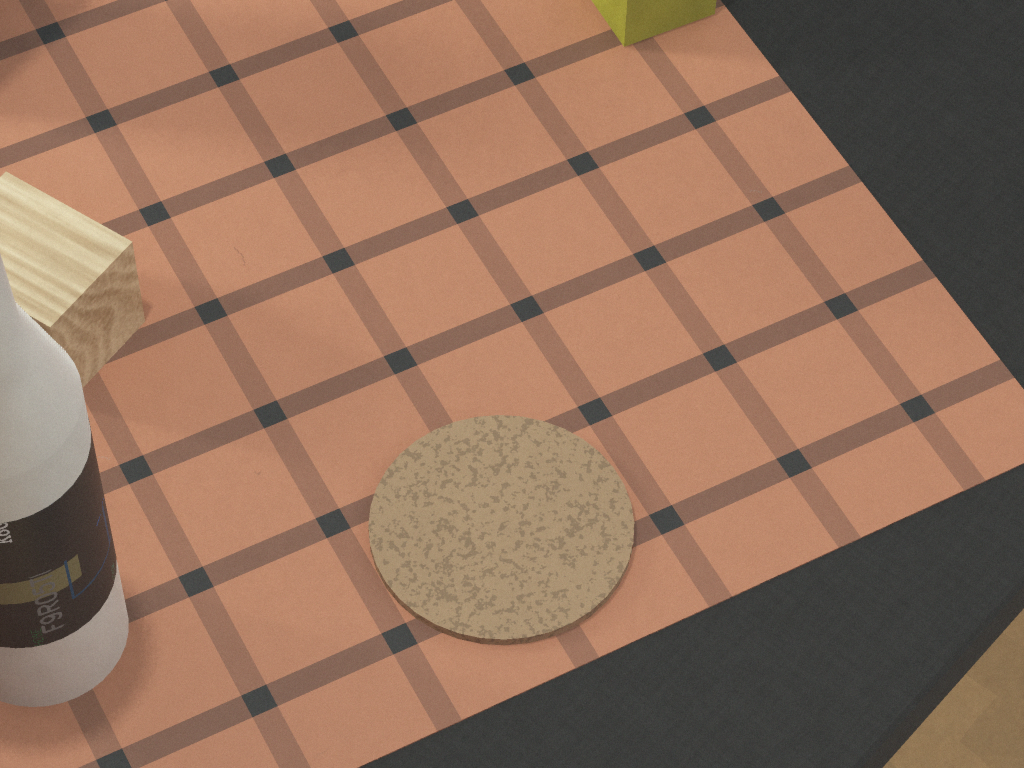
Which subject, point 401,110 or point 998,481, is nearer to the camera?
point 998,481

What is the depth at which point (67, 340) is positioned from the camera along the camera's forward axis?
95.8 centimetres

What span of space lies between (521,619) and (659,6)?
0.285m

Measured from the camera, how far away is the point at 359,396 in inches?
38.79

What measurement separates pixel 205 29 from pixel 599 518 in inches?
11.24

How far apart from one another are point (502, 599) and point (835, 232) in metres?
0.213

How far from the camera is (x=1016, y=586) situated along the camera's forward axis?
94.3 cm

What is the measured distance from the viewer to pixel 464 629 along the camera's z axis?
923 mm

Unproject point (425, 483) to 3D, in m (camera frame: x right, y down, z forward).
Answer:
(-0.031, 0.036, 0.958)

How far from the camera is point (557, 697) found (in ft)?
2.997

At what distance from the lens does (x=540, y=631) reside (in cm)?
92.3

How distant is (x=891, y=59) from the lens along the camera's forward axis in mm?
1088

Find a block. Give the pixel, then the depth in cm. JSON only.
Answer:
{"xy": [69, 274], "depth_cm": 95.6}

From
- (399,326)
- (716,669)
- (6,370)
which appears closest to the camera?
(6,370)

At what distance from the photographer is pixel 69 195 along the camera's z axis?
103.9cm

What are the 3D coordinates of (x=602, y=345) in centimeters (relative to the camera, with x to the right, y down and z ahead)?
(3.4, -1.4, 100.0)

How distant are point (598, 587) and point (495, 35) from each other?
0.880 ft

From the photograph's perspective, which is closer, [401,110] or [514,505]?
[514,505]
